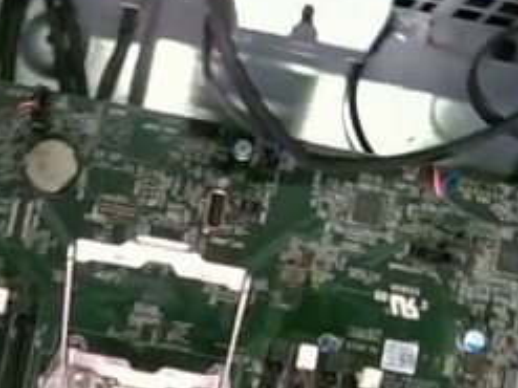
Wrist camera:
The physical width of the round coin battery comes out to 2.1 centimeters.
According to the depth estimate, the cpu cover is 31.8 centimeters from the camera.
